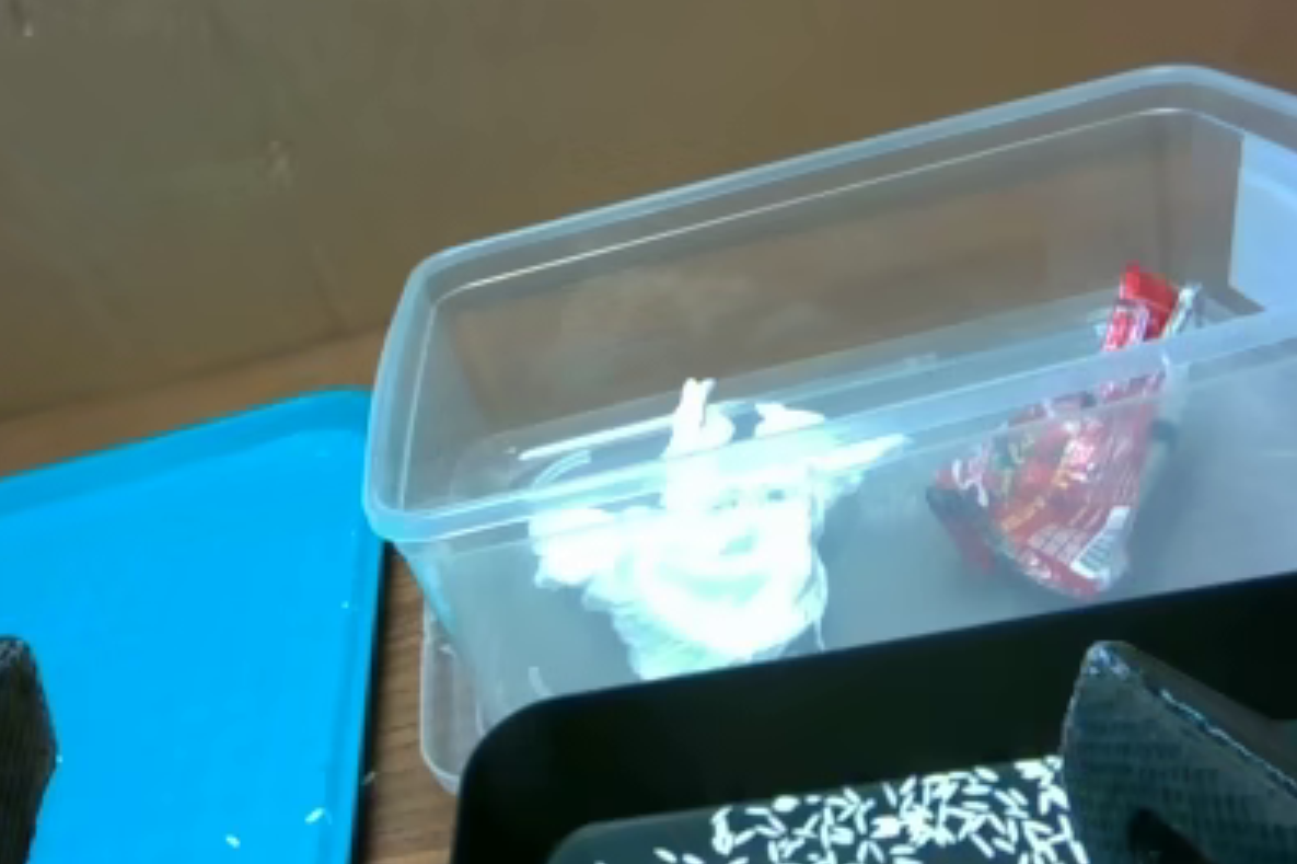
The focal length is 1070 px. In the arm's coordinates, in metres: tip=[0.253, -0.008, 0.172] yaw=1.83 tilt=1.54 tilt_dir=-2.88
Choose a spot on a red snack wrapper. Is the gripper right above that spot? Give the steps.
Red snack wrapper: pixel (1032, 504)
Where the gripper would land: below the picture
Offset right in the picture ~ 0.100 m
Offset up in the picture ~ 0.168 m
Picture right, in the arm's axes = (cos(yaw), sin(yaw)) = (cos(1.83), sin(1.83)) = (-0.256, 0.967)
Picture up, in the arm's axes = (-sin(yaw), cos(yaw)) = (-0.967, -0.256)
Move = offset right * picture right + offset up * picture up = 0.100 * (-0.256, 0.967) + 0.168 * (-0.967, -0.256) = (-0.188, 0.054) m
Target = tip + move = (0.253, -0.008) + (-0.188, 0.054) = (0.065, 0.046) m
Distance to move = sqrt((-0.188)**2 + 0.054**2) = 0.196 m
Lined up (within 0.02 m)? 0.196 >= 0.02, so no
